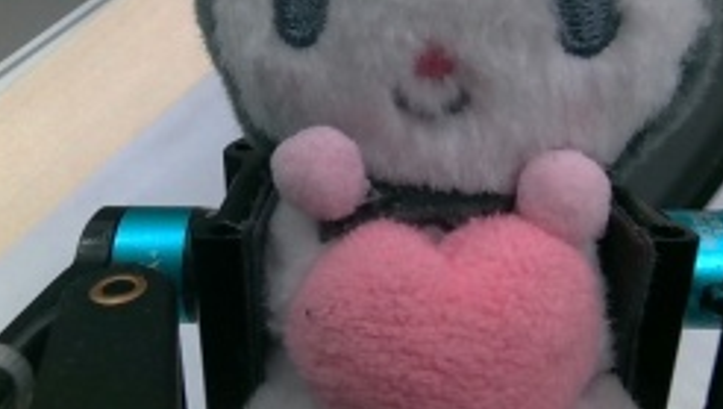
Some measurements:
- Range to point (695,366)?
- 10.9in.
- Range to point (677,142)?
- 11.9in.
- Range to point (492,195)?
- 2.5in.
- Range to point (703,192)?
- 11.4in.
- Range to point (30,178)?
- 12.8in.
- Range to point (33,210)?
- 12.6in.
